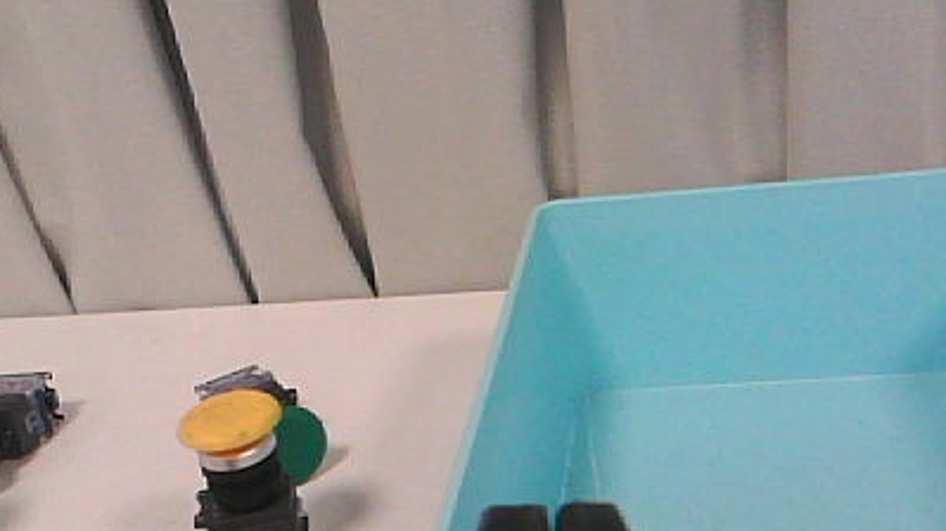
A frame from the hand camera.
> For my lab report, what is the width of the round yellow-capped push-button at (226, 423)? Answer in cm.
3.8
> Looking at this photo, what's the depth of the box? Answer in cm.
50.3
